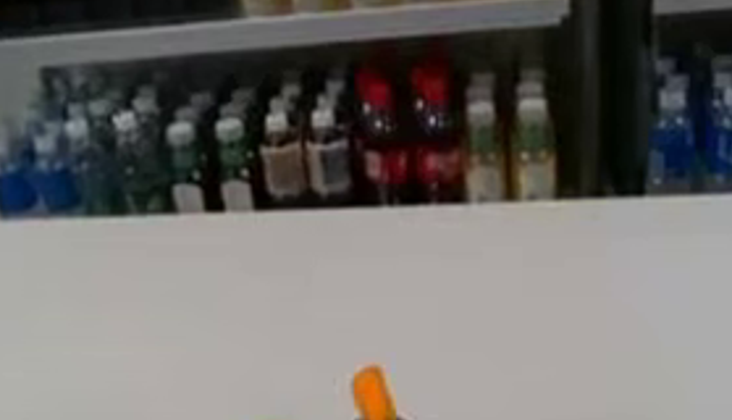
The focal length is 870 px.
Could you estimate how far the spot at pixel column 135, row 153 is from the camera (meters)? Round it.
The spot at pixel column 135, row 153 lies at roughly 1.26 metres from the camera.
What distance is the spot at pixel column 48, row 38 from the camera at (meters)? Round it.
From the viewpoint of this photo, the spot at pixel column 48, row 38 is 1.18 metres away.
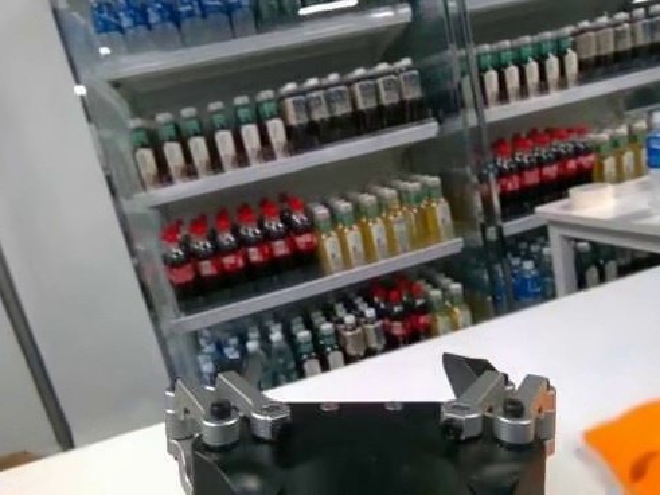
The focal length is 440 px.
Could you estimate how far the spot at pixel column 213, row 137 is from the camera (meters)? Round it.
The spot at pixel column 213, row 137 lies at roughly 1.21 metres from the camera.
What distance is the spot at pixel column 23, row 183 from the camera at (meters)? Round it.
From the viewpoint of this photo, the spot at pixel column 23, row 183 is 1.58 metres away.
